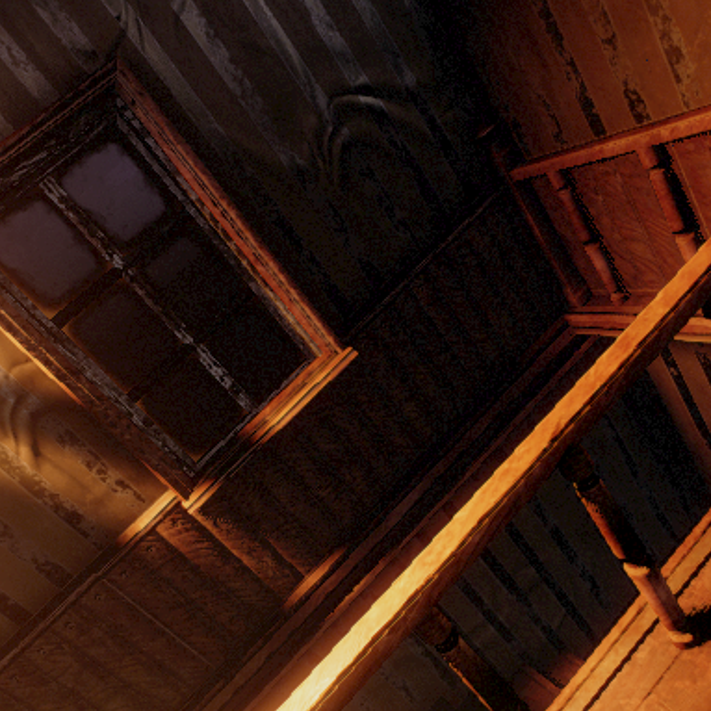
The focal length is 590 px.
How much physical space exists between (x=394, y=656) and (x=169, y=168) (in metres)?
2.78

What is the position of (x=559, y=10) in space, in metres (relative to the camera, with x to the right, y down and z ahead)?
(0.81, -1.36, 2.55)

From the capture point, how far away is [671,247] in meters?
2.87

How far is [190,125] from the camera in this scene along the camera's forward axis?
2583 mm

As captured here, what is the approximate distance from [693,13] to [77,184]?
2.51m

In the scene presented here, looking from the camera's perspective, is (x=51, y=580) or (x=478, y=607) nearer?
(x=51, y=580)

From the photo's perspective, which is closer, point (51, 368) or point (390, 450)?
point (51, 368)

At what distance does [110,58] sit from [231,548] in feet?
7.02

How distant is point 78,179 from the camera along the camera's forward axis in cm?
274

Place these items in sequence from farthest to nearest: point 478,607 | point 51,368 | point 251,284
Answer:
1. point 478,607
2. point 251,284
3. point 51,368

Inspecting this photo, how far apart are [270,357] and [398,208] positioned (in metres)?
1.10

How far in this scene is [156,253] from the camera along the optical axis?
3.14m

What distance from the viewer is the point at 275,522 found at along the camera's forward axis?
284 centimetres

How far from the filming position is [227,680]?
2.76 meters

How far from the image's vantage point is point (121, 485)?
2554mm

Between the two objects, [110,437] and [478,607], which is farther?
[478,607]

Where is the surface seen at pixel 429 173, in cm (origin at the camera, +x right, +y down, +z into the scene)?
(37, -89, 310)

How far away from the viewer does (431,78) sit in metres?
3.06

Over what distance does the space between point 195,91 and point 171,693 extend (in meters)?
2.72

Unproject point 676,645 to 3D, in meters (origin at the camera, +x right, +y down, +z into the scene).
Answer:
(0.93, 0.84, 1.66)

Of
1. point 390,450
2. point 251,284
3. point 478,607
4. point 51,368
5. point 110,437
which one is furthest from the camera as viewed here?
point 478,607

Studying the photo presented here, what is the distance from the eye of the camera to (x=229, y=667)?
9.08ft

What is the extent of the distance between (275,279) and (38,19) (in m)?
1.29
